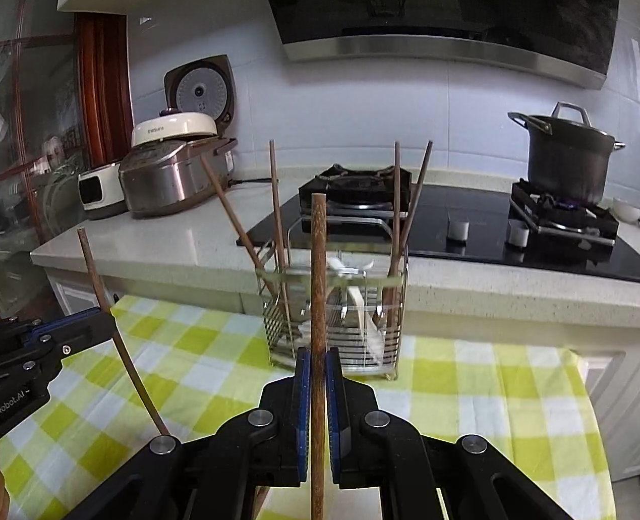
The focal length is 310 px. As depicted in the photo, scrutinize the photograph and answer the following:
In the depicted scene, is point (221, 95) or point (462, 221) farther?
point (221, 95)

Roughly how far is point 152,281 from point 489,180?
2.877 ft

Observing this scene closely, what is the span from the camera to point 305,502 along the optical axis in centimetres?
21.4

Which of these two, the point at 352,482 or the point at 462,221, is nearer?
the point at 352,482

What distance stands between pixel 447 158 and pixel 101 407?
3.177 feet

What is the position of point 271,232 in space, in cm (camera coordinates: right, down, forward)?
(-8.1, -4.7, 51.8)

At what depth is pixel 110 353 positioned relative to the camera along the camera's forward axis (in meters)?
0.401

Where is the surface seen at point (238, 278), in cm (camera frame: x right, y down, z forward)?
(-11.5, 2.5, 42.7)

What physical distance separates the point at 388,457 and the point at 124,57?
1457 mm

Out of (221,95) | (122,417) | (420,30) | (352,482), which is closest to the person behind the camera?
(352,482)

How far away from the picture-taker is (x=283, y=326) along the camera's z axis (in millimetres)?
342

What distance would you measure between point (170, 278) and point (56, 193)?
1142 mm

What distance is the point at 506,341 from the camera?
1.212ft

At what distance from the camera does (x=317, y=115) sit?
0.867m

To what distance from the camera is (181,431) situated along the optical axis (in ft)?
0.932

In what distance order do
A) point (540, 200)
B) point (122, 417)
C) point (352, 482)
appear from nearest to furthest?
point (352, 482), point (122, 417), point (540, 200)

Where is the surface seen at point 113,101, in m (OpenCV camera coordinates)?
(-0.835, -0.669, 0.943)

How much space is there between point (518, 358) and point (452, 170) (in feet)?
2.058

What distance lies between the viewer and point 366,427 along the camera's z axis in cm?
7.2

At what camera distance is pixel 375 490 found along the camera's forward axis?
220 mm

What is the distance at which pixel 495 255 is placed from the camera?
0.398 meters

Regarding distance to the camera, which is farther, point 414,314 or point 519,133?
point 519,133

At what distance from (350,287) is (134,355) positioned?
1.154 ft
